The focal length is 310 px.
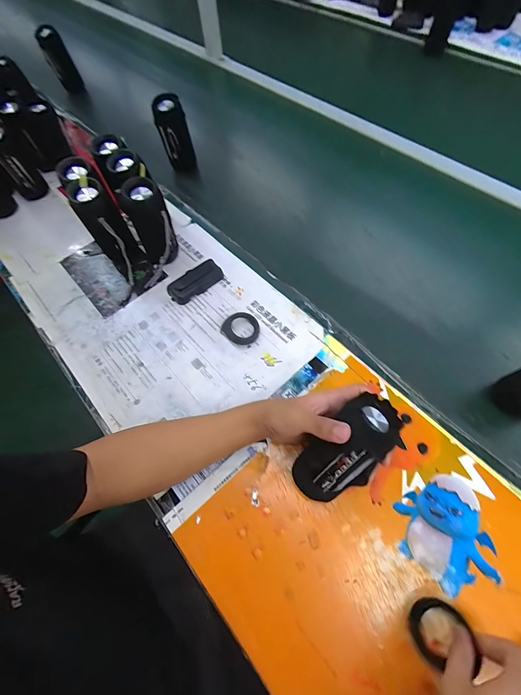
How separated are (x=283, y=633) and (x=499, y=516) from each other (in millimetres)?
306

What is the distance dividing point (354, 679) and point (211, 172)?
95.7 cm

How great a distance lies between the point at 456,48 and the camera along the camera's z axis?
1.003 metres

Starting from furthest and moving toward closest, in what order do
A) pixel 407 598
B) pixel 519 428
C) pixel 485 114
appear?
pixel 485 114 → pixel 519 428 → pixel 407 598

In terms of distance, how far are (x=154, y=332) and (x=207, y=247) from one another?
0.223 m

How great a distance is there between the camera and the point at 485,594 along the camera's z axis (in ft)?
1.187

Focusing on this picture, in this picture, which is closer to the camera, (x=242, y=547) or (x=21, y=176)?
(x=242, y=547)

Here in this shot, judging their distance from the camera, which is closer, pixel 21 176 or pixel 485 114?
pixel 21 176

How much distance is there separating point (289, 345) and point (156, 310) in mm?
256

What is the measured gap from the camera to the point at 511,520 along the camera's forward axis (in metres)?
0.394

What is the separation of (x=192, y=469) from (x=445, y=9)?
148.2 centimetres

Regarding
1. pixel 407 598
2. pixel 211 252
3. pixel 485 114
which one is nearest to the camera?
pixel 407 598

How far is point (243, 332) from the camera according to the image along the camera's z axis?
545 millimetres

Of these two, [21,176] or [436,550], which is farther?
[21,176]

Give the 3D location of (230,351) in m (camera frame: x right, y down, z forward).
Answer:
(-0.051, 0.007, 0.523)

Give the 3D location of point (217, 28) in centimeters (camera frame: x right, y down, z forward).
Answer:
(-14.6, -108.7, 105.4)

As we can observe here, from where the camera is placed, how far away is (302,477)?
0.387 metres

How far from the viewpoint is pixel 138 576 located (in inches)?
16.77

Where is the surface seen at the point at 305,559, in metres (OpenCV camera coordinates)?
(0.057, 0.267, 0.390)

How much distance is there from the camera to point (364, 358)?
51.0 cm

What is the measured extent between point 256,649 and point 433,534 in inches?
9.92

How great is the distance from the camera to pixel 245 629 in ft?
1.199

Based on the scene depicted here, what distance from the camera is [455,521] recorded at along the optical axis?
0.395 m
